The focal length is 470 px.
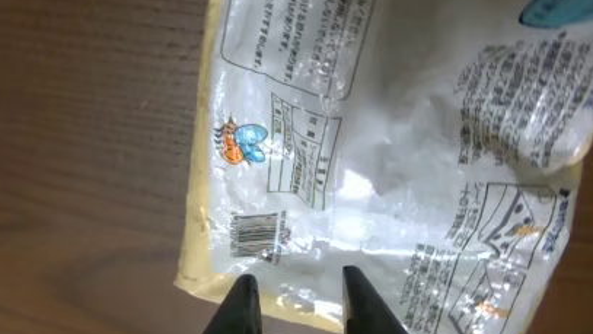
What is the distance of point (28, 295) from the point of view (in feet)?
0.795

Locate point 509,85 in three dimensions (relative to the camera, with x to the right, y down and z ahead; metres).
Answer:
(0.051, -0.020, 0.113)

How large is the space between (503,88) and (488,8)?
0.022 meters

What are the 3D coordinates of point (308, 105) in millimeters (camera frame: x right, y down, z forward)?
(3, -15, 118)

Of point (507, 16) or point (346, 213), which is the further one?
point (346, 213)

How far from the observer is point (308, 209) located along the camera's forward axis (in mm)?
135

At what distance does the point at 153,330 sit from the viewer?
0.794 ft

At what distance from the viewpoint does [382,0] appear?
10.2cm

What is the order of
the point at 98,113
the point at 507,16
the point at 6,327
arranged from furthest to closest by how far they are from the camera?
the point at 6,327, the point at 98,113, the point at 507,16

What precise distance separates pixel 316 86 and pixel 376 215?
0.041 metres

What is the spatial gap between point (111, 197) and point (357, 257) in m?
0.112

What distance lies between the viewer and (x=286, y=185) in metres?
0.132

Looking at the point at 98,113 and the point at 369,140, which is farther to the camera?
the point at 98,113

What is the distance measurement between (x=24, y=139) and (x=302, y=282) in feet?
0.421

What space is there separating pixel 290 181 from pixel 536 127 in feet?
0.211

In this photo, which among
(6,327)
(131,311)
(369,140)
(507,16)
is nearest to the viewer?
(507,16)

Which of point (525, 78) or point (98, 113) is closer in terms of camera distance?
point (525, 78)

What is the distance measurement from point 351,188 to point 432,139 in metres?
0.025

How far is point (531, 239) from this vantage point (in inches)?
5.13

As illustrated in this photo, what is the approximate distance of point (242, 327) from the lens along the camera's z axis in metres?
0.072

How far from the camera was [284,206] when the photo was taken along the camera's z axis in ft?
0.446

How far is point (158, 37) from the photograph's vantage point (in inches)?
6.23

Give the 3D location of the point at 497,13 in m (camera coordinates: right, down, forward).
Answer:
(0.043, -0.033, 0.100)
